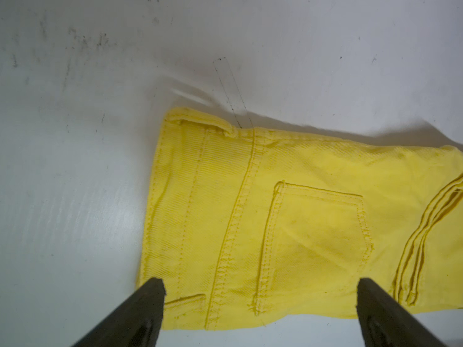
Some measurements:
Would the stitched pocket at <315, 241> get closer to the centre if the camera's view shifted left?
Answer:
No.
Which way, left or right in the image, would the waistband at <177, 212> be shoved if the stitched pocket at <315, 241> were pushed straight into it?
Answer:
Left.
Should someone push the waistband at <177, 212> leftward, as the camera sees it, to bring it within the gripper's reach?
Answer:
No.
